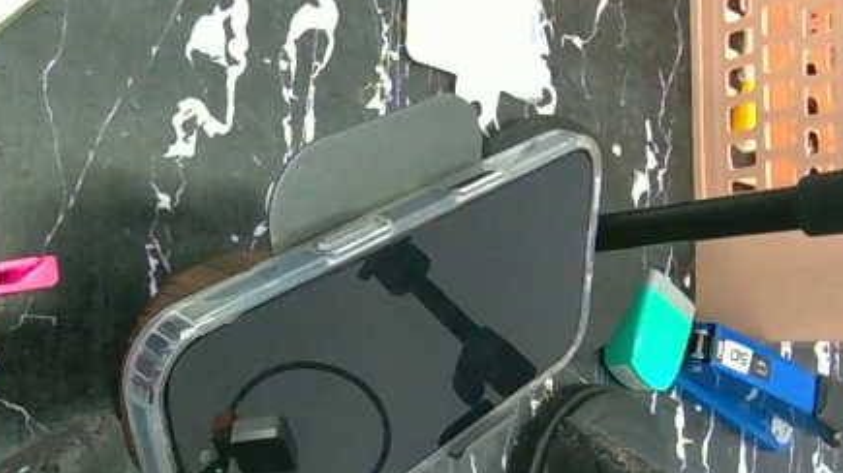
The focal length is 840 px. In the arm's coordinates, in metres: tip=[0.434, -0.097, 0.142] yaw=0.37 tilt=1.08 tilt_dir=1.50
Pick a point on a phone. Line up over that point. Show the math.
Phone: pixel (324, 373)
Where the gripper would land: (249, 423)
Offset right in the image ≈ 0.020 m
Offset up in the image ≈ 0.009 m
Image right, in the arm's axes = (cos(yaw), sin(yaw)) = (cos(0.37), sin(0.37)) = (0.932, 0.362)
Image up, in the arm's axes = (-sin(yaw), cos(yaw)) = (-0.362, 0.932)
Move = offset right · image right + offset up · image up = 0.020 · (0.932, 0.362) + 0.009 · (-0.362, 0.932) = (0.015, 0.016) m
New position = tip + move = (0.434, -0.097) + (0.015, 0.016) = (0.449, -0.081) m
Length of the move = √(0.015² + 0.016²) = 0.022 m
Lined up before the move (within 0.02 m)? 0.022 ≥ 0.02, so no
